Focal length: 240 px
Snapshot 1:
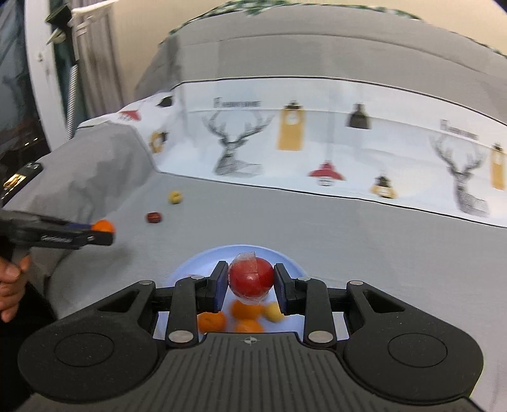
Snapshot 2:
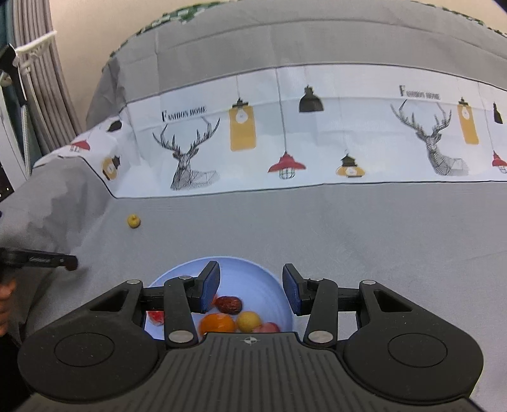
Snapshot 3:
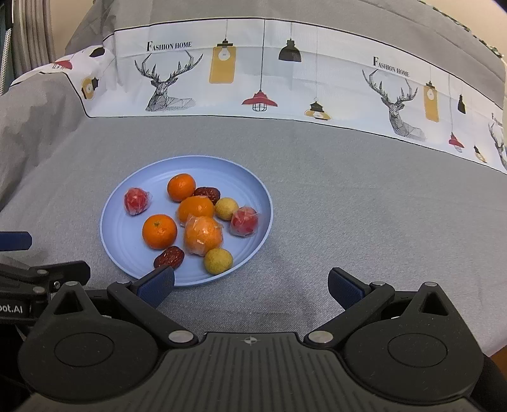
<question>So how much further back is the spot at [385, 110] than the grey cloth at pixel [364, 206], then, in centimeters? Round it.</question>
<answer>Roughly 21 centimeters.</answer>
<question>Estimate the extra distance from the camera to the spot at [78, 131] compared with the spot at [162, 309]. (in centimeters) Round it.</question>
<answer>I'd say 23 centimeters.</answer>
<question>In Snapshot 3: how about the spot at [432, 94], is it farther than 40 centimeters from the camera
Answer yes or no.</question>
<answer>Yes.</answer>
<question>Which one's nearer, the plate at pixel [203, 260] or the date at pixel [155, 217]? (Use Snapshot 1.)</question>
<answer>Looks like the plate.</answer>
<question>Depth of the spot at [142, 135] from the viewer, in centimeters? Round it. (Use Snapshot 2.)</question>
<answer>The depth is 59 centimeters.</answer>
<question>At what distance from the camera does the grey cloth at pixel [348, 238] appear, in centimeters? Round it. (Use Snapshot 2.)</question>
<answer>It's roughly 33 centimeters from the lens.</answer>
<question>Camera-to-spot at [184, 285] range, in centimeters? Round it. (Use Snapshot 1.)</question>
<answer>Around 9 centimeters.</answer>
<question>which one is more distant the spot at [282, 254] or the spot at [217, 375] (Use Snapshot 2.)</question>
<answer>The spot at [282, 254] is the farther one.</answer>
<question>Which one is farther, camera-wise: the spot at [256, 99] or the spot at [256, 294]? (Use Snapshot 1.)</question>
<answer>Looks like the spot at [256, 99].</answer>
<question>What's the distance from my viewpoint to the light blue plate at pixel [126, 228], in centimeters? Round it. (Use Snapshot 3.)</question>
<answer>25 centimeters.</answer>
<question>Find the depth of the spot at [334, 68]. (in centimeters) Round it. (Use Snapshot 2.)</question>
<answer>46 centimeters.</answer>
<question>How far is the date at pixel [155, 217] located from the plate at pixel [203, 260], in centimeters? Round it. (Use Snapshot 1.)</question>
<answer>Close to 16 centimeters.</answer>
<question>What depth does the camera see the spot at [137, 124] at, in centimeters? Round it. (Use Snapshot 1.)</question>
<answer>53 centimeters, roughly.</answer>
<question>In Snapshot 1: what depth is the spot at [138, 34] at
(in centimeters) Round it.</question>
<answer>The spot at [138, 34] sits about 73 centimeters away.</answer>
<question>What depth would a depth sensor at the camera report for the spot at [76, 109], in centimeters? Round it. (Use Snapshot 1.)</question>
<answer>It's roughly 68 centimeters from the lens.</answer>
